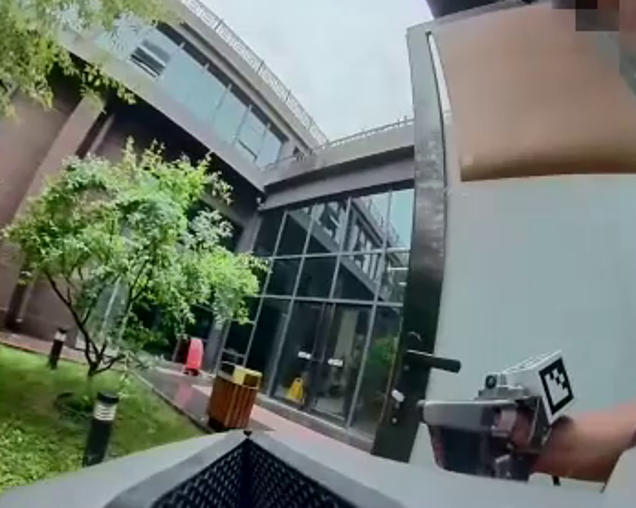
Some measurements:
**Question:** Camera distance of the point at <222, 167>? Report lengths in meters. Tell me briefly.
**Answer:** Looks like 7.32 m.

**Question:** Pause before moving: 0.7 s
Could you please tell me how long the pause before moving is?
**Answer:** 0.7 s

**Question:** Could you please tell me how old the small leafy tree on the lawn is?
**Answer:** I'm sorry, but the tree's age can't be told from this photo.

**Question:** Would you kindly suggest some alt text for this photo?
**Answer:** A tilted view past an open door into a courtyard with a leafy tree, green grass and a building with large glass windows.

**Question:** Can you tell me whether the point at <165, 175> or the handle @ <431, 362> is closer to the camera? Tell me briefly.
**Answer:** That's the handle @ <431, 362>.

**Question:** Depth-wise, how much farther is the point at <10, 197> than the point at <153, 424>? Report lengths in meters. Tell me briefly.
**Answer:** Depth difference is 1.08 m.

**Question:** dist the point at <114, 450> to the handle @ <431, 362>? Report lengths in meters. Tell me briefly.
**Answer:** Roughly 2.19 m in a straight line.

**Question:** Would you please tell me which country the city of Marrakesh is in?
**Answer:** Marrakesh is in Morocco.

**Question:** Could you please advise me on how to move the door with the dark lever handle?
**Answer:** Please grip the lever handle, press it down if the door is latched, and swing the door slowly while keeping fingers clear of its edge.

